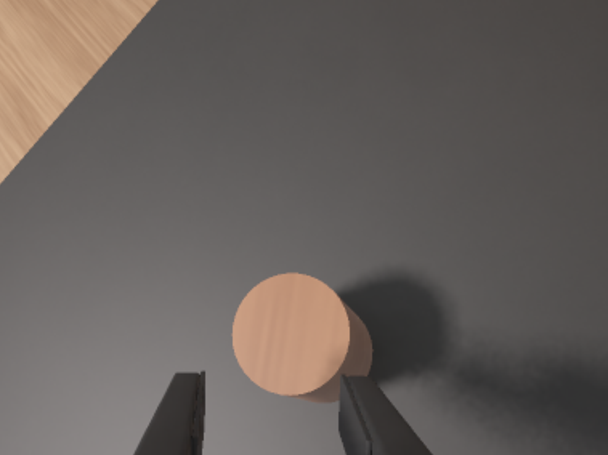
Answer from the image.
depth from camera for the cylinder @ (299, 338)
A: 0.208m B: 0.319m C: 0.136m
A
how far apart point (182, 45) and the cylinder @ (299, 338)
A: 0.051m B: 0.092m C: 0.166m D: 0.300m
C
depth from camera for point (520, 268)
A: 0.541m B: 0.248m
B
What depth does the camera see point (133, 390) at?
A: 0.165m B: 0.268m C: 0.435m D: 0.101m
B
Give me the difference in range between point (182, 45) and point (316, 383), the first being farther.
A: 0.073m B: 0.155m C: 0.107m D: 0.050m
C
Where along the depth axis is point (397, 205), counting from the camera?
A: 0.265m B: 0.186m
A
